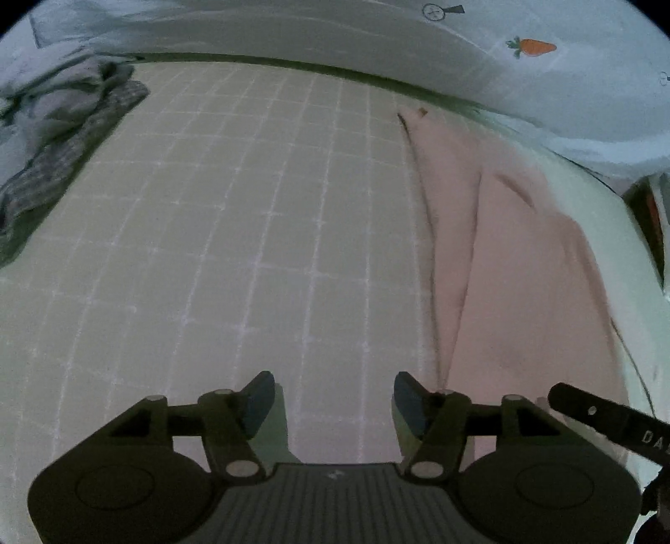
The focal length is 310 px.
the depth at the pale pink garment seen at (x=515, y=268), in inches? Looks like 9.8 inches.
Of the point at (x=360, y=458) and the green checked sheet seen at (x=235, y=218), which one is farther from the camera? The green checked sheet seen at (x=235, y=218) is farther.
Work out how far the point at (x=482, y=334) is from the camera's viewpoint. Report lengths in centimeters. Maybe 20.8 centimeters.
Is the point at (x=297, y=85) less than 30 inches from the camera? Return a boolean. true
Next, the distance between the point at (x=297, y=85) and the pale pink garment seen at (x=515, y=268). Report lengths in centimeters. Roughly 33.2 centimeters in a straight line.
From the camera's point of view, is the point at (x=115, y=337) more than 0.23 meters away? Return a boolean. false
